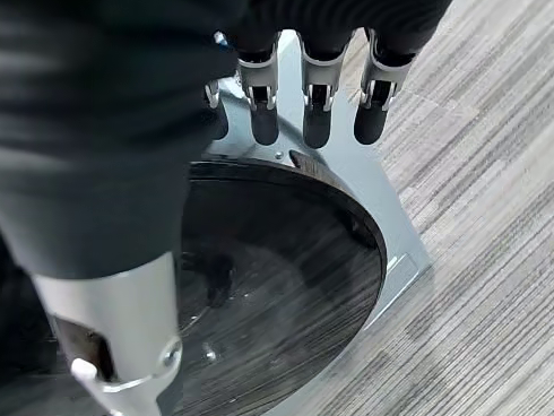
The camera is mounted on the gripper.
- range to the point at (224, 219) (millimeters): 199
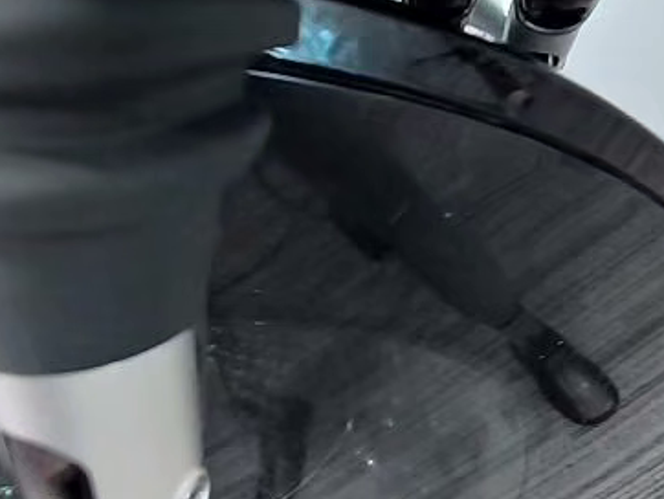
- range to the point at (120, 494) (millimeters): 72
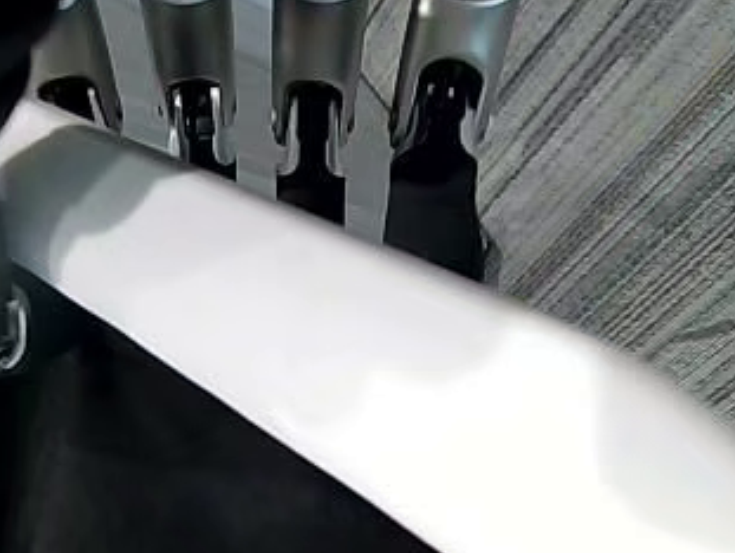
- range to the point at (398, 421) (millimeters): 71
